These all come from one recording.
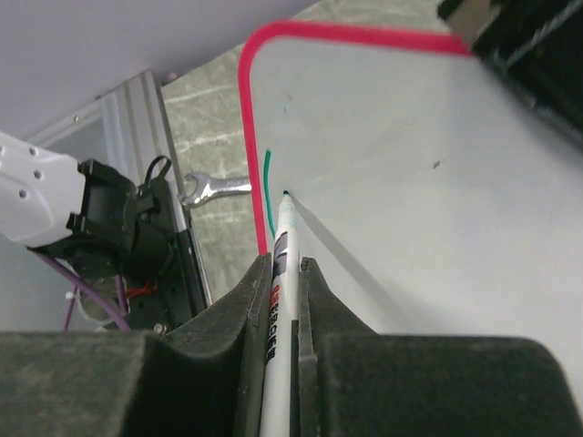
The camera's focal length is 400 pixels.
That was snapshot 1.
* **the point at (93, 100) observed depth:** 23.5 inches
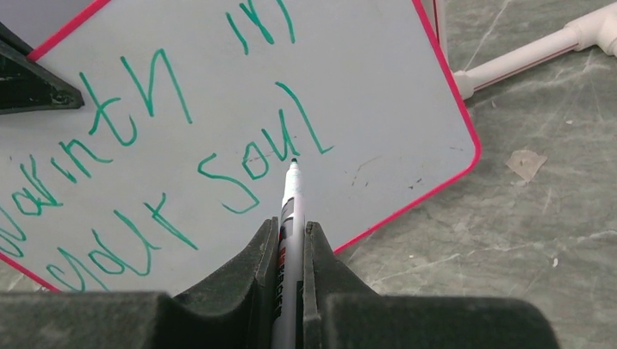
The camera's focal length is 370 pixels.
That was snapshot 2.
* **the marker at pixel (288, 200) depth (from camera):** 6.2 inches
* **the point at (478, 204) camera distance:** 15.3 inches
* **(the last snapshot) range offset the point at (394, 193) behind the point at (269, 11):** 3.4 inches
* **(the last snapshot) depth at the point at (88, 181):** 12.4 inches
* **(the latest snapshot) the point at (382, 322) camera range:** 1.3 inches
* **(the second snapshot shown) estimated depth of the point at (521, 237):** 14.1 inches
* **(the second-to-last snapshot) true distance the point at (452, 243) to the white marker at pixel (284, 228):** 2.6 inches
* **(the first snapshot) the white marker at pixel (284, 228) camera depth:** 6.1 inches
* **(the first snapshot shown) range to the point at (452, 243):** 6.0 inches
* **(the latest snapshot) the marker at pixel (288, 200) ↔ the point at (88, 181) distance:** 9.4 inches
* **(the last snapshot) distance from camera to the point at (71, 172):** 12.2 inches
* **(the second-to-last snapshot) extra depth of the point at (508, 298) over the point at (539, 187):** 1.0 inches
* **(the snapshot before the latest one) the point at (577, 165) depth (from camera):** 4.6 inches
